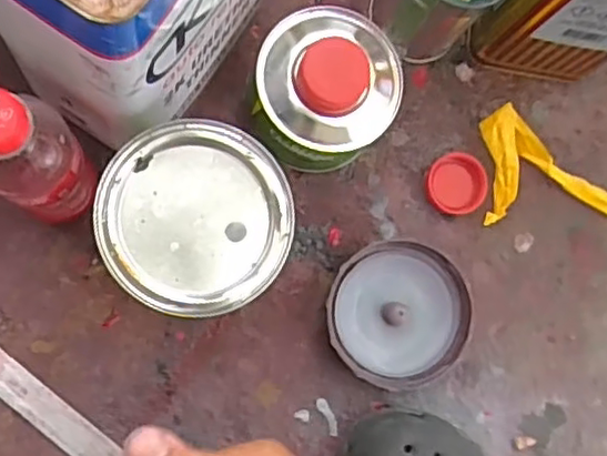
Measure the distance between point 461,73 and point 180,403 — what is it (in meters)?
0.342

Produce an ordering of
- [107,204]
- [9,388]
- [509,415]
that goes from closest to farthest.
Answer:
[107,204] < [9,388] < [509,415]

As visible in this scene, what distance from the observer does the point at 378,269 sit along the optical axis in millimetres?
530

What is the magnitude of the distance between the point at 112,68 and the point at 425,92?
1.034 feet

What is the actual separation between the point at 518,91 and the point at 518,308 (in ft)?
0.579

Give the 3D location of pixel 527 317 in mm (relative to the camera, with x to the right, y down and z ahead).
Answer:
(175, 70, 562)

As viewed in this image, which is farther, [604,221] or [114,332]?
[604,221]

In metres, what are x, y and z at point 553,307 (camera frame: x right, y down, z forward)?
(0.197, 0.063, 0.569)

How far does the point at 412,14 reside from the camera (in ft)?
1.749

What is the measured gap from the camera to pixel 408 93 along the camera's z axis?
1.900ft

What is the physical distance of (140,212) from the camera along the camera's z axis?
39.5 centimetres

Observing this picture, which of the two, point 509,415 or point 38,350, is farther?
point 509,415

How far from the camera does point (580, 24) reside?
50.5 cm

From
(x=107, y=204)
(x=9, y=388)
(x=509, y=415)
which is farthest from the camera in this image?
(x=509, y=415)

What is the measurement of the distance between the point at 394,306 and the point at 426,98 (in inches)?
6.91

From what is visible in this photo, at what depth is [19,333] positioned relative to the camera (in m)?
0.490

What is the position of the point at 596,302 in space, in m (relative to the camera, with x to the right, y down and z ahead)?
(0.234, 0.060, 0.578)

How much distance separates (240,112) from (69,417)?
0.841ft

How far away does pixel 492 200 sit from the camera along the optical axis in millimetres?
567

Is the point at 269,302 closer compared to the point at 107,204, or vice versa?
the point at 107,204

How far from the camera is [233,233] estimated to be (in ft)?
1.337

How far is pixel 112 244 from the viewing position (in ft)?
1.259

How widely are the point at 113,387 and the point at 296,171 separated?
0.210 metres
